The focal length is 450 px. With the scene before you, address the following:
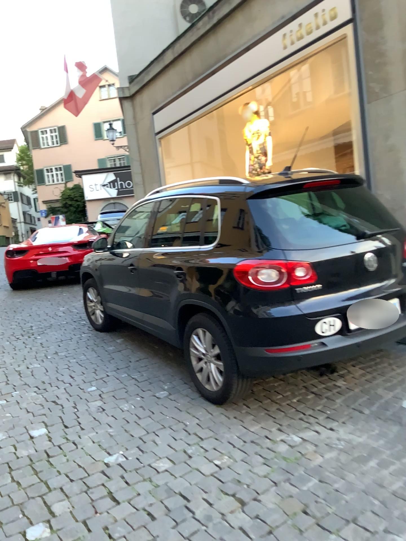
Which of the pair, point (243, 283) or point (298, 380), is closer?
point (243, 283)

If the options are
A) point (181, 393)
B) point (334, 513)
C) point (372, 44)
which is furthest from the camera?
point (372, 44)

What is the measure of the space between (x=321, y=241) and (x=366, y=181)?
1.75 m

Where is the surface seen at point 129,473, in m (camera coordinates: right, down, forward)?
(-0.40, 1.15, 2.46)

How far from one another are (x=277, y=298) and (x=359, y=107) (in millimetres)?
2373

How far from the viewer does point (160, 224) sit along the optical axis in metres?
4.03

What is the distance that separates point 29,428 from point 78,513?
107 centimetres

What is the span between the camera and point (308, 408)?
3.10 meters

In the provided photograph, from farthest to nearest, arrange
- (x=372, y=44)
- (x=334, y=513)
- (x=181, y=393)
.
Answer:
(x=372, y=44)
(x=181, y=393)
(x=334, y=513)

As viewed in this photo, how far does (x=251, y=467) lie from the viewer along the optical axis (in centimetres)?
244

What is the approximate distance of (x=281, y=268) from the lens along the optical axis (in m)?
2.87

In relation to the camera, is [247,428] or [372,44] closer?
[247,428]

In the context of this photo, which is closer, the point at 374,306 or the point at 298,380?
the point at 374,306

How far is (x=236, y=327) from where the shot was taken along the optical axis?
2.92 metres

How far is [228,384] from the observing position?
3.19 meters

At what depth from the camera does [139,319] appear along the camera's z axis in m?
4.41

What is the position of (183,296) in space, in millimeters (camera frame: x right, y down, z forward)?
(-140, 242, 3465)

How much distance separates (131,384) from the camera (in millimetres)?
3754

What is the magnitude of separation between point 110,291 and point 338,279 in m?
2.71

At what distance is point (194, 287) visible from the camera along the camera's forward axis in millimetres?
3322

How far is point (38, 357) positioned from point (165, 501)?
2.81 meters

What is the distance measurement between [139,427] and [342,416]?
135 centimetres

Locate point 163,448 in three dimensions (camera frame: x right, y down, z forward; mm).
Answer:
(-237, 1108, 2707)
